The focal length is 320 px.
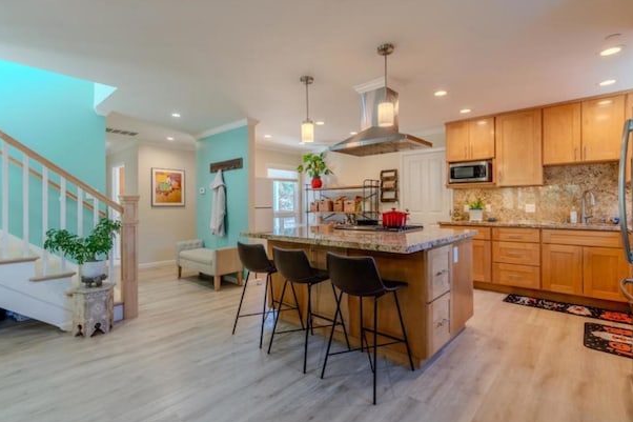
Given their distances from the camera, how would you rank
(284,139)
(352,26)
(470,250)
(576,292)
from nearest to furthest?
(352,26)
(470,250)
(576,292)
(284,139)

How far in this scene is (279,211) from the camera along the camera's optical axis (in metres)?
6.70

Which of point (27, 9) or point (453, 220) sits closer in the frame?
point (27, 9)

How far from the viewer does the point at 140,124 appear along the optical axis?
16.2 ft

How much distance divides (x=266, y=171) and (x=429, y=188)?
132 inches

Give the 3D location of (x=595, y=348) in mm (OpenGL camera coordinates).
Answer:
(2269, -1119, -2612)

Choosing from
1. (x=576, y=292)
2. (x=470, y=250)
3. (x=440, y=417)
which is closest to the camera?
(x=440, y=417)

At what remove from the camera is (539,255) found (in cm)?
390

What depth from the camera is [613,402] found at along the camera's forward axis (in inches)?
75.7

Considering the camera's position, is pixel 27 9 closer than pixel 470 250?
Yes

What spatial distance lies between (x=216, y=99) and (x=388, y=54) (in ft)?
7.10

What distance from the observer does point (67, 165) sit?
4178 millimetres

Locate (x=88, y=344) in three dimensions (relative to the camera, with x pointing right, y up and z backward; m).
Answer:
(-1.94, -1.13, -2.71)

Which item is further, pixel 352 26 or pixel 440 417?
pixel 352 26

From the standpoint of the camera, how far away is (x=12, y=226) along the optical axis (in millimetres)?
3684

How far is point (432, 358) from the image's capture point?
246 centimetres

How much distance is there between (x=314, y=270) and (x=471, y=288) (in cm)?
158

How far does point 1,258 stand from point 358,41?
11.7ft

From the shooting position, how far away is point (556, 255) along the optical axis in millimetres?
3785

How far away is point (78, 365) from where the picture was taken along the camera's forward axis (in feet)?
7.76

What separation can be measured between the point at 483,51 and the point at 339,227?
2.00 metres

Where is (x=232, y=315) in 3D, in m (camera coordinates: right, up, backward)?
(-0.90, -1.12, -3.44)

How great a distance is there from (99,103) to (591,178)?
20.8 feet
